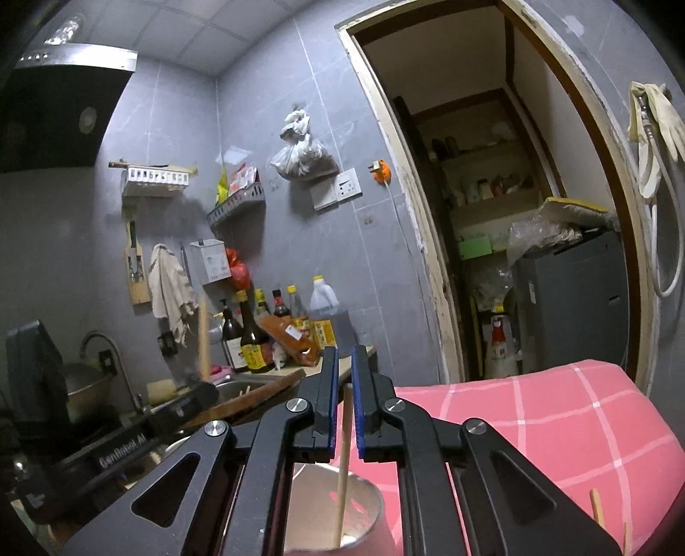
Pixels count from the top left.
the surface at x=227, y=174 distance from lens (millimetres) ... 1044
estimated depth of the surface at x=346, y=127 (millimetres) ... 746
distance from camera to the surface at x=338, y=288 (millimetres) ... 843
the surface at x=227, y=148 minus the surface at x=534, y=282 depth (millimetres) ... 182
nearer the camera, the surface at x=393, y=436 or the surface at x=474, y=282 ... surface at x=393, y=436
true distance the surface at x=346, y=127 to the surface at x=474, y=282 (millimetres) ... 1485
the surface at x=338, y=288 / the surface at x=227, y=148 distance (millimetres) ... 864
